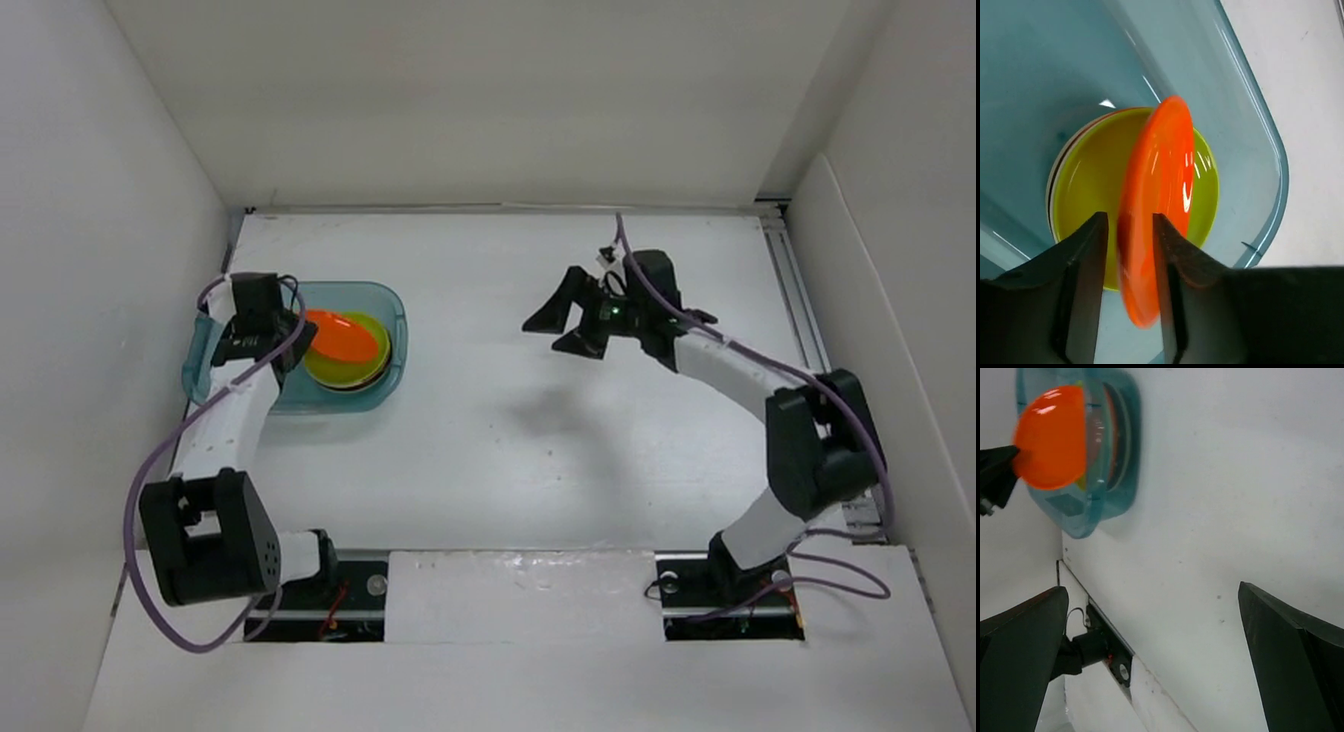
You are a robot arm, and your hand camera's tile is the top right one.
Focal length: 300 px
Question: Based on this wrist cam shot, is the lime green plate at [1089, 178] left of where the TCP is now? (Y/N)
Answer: Y.

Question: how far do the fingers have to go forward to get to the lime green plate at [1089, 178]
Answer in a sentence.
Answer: In the pointing direction, the distance still to close between the jaws and the lime green plate at [1089, 178] is 0.06 m.

